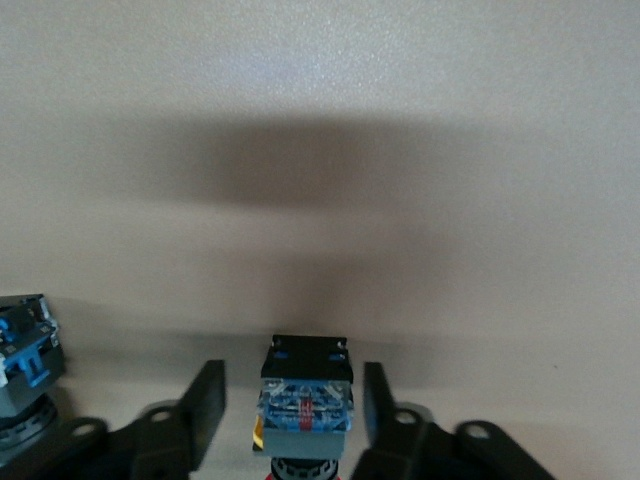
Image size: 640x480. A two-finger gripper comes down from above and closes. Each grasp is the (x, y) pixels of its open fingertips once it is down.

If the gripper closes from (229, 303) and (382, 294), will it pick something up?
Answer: No

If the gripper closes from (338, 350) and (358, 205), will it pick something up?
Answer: No

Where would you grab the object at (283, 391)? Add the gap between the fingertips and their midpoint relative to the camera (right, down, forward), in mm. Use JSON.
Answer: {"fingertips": [[235, 383], [376, 385]], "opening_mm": 61, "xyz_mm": [-7, 62, 168]}

